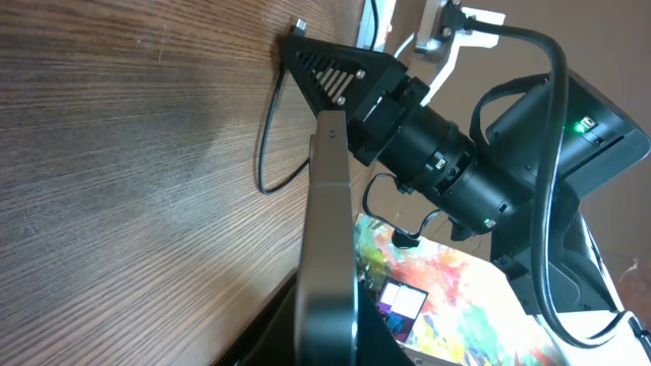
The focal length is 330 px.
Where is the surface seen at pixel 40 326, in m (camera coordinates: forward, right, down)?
(0.156, -0.137, 0.069)

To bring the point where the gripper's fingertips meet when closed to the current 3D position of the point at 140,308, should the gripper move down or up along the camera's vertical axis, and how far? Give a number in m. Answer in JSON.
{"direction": "down", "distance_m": 0.050}

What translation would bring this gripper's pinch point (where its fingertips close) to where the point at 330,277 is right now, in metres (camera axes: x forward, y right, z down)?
(-0.029, 0.002, -0.015)

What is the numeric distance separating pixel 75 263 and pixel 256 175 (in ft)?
0.522

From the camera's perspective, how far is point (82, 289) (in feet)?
0.559

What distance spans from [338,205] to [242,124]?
0.185 m

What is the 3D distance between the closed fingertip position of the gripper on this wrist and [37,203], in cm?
12.7

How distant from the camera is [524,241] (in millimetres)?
218

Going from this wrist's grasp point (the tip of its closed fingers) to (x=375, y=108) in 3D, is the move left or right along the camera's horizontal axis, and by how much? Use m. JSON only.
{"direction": "right", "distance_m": 0.034}

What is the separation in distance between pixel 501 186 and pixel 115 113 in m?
0.239

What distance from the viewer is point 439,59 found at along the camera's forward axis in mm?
242

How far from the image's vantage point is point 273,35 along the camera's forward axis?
0.241 metres

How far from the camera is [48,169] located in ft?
0.435

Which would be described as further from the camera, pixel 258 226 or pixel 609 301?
pixel 258 226

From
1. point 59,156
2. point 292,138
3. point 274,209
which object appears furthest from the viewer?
point 274,209

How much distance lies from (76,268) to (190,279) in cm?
10.9

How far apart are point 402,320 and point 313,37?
243.4 cm

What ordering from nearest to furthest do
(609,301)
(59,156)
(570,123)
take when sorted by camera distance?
(59,156), (570,123), (609,301)

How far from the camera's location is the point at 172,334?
27.2 centimetres

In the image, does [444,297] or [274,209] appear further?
[444,297]

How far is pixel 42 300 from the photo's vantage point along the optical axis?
0.152 m

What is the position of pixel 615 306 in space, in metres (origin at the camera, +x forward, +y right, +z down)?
(0.229, 0.204, 0.086)

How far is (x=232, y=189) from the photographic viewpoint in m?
0.272

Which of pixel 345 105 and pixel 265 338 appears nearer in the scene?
pixel 265 338

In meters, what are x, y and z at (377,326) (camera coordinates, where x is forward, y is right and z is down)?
(0.067, 0.010, 0.029)

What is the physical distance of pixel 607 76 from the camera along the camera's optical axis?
0.685m

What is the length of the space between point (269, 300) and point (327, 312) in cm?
46.2
